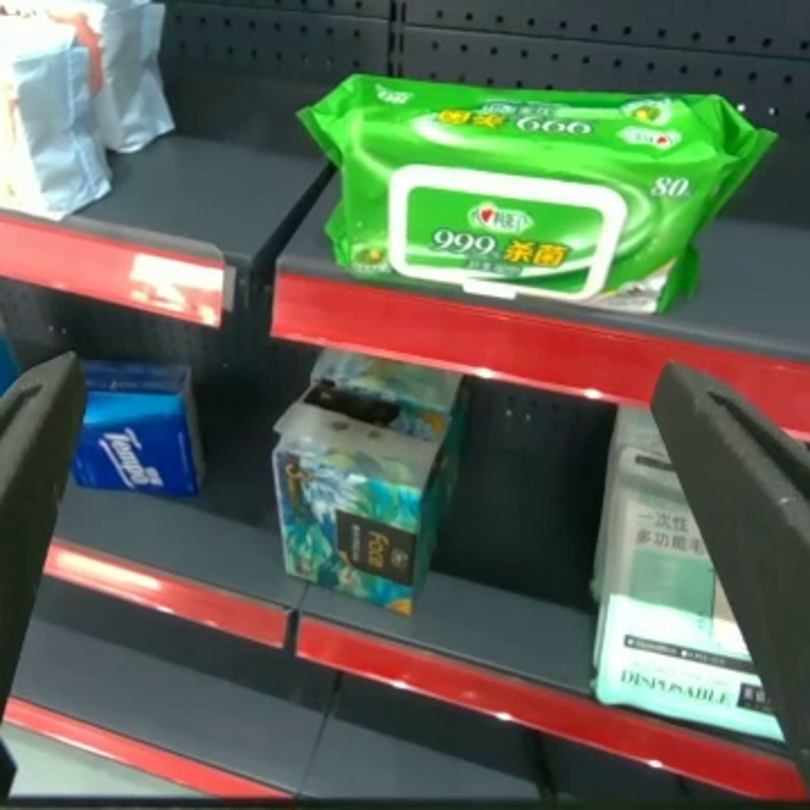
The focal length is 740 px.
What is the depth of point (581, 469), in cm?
86.5
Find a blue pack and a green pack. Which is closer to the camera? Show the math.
Blue pack: pixel (136, 453), depth ≈ 86.4 cm
Green pack: pixel (532, 192), depth ≈ 37.3 cm
Compare the depths: 37.3 < 86.4
Closer: green pack
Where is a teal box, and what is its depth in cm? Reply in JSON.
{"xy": [367, 475], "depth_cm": 64.4}
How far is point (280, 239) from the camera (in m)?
0.496
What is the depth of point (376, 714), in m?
1.133
